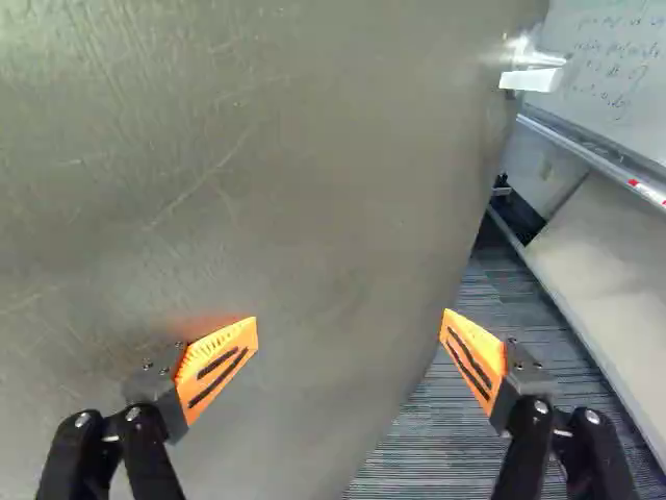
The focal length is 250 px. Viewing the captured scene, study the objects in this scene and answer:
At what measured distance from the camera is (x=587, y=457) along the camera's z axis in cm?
8.5

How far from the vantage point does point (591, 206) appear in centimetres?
104.9

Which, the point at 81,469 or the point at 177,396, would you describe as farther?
the point at 177,396

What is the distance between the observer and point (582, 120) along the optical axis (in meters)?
0.910

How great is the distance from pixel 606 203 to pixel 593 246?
0.586 ft

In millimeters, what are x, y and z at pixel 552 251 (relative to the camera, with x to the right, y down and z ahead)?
(1054, -43, 1225)

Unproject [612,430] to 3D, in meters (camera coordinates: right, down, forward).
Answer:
(0.103, 0.065, 0.089)

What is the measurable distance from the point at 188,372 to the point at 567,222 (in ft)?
5.169

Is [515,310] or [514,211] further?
[514,211]

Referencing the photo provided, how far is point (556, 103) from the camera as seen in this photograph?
40.11 inches

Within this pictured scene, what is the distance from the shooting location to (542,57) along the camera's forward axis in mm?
294

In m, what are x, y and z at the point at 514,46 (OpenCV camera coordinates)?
(0.202, -0.249, 0.280)

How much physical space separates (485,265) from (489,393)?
1489 mm

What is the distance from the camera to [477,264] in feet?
4.654

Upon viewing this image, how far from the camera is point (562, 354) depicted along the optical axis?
101.1 cm

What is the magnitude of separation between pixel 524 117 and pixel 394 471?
5.169ft

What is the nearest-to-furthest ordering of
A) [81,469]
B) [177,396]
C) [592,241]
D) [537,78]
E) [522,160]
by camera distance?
[81,469] < [177,396] < [537,78] < [592,241] < [522,160]

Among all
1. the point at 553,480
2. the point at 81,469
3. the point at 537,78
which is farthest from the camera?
the point at 553,480

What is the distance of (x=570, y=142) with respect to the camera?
35.95 inches

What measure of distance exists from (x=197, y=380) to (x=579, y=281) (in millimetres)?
1473

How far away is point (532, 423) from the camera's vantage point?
0.092m

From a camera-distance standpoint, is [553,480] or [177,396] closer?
[177,396]

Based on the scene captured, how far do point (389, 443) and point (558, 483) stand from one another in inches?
20.61
